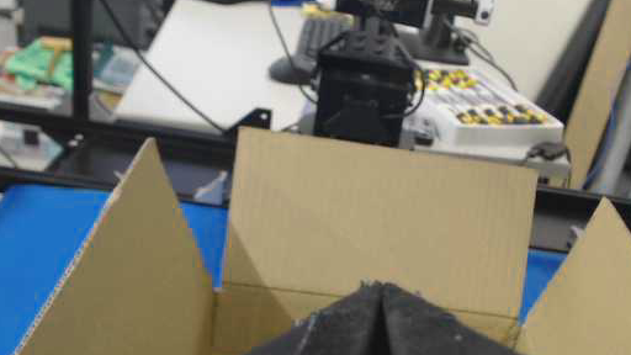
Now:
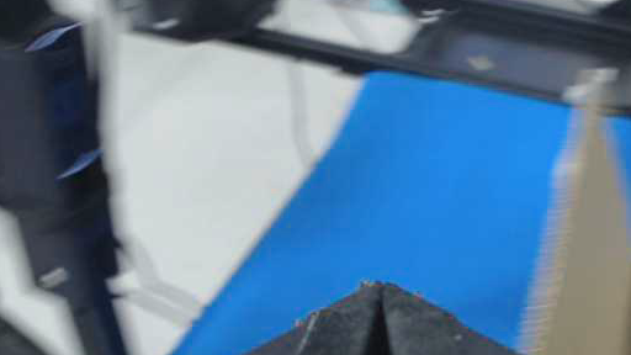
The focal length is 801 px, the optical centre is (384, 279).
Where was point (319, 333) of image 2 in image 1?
on the gripper
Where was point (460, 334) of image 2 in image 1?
on the gripper
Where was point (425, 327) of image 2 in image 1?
on the gripper
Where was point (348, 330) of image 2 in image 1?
on the gripper
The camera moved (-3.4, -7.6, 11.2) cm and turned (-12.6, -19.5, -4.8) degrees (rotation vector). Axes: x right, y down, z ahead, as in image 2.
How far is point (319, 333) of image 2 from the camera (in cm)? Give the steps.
Same point in image 1: it moves with the camera, so can't triangulate
Depth by eye: about 12.7 cm
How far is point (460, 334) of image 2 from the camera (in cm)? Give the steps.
Same point in image 1: it moves with the camera, so can't triangulate
Depth by eye: about 12.7 cm
